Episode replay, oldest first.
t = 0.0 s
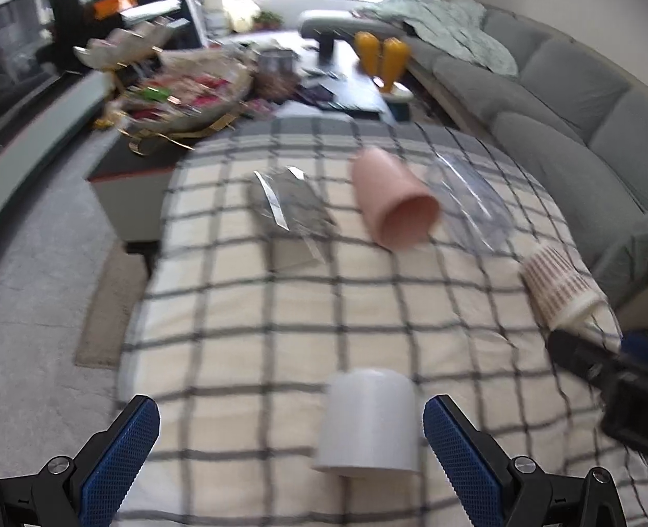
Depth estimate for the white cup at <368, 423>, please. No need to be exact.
6 inches
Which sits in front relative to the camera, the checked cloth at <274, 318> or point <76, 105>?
the checked cloth at <274, 318>
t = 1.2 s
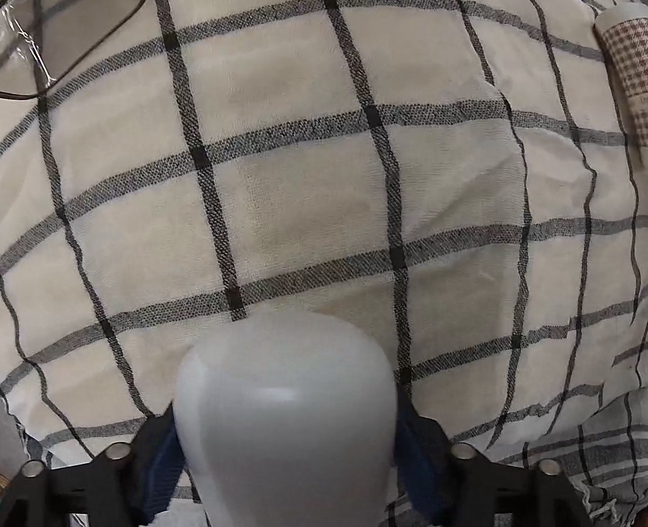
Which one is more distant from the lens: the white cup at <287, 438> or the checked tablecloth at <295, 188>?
the checked tablecloth
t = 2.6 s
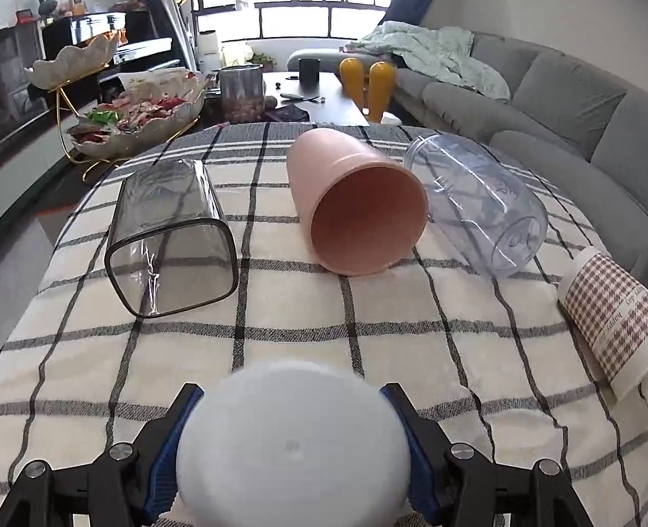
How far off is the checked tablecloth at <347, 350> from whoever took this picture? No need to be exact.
6 inches
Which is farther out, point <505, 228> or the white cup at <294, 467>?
point <505, 228>
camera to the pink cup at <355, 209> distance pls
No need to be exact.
8 inches
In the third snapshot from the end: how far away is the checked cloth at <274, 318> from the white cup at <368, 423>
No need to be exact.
5 inches
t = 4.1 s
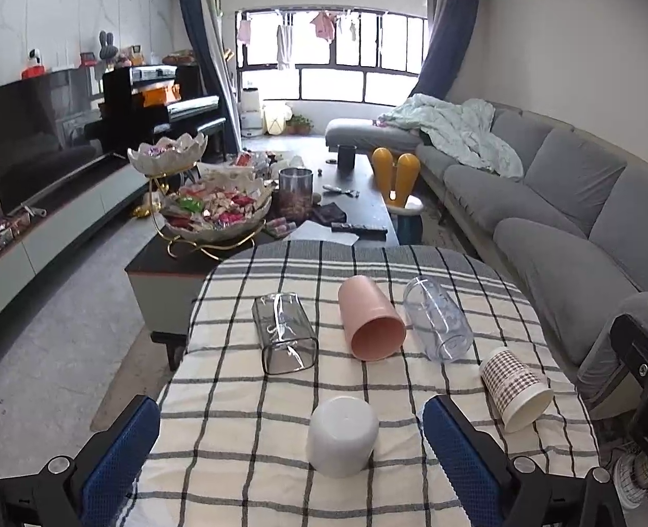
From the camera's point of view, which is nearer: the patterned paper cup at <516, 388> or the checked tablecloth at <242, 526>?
the checked tablecloth
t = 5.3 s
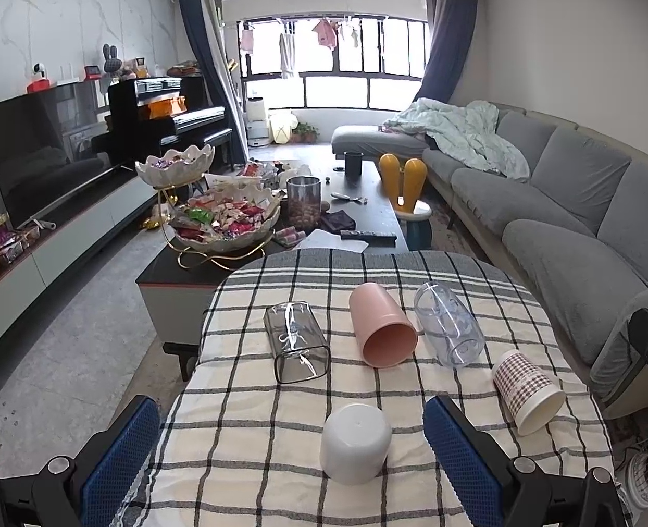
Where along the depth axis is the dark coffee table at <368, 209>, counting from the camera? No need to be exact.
43 inches
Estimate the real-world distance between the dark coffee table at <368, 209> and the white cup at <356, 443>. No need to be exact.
37 inches
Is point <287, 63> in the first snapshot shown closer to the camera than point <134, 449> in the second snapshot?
no
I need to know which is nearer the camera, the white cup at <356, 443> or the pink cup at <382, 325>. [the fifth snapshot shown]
the white cup
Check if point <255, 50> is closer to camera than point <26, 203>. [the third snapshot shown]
no
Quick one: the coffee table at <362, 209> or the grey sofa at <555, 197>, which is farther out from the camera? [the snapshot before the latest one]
the grey sofa
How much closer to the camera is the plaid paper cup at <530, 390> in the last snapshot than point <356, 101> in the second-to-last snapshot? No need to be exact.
160 inches
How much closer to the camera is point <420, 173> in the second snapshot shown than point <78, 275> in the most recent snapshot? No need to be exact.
54 inches
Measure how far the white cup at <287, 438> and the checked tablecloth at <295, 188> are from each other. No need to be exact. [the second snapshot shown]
3 inches
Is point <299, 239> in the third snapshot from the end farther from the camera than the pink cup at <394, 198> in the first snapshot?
no
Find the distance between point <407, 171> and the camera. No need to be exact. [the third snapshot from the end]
6 inches
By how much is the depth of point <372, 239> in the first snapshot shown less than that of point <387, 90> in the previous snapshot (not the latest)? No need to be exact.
154 inches
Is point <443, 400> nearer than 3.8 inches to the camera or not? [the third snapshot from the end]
no
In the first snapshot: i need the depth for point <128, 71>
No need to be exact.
65 inches
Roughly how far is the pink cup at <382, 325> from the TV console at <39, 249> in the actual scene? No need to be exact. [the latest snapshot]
60 inches
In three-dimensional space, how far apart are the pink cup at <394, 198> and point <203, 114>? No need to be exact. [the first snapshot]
17 inches
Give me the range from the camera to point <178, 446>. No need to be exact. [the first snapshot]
8 inches
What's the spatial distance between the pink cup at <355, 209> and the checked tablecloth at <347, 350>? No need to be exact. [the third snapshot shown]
3 inches
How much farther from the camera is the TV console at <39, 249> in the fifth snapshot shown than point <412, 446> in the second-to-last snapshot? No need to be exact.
29 inches
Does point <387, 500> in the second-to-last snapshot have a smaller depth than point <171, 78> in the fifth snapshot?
yes
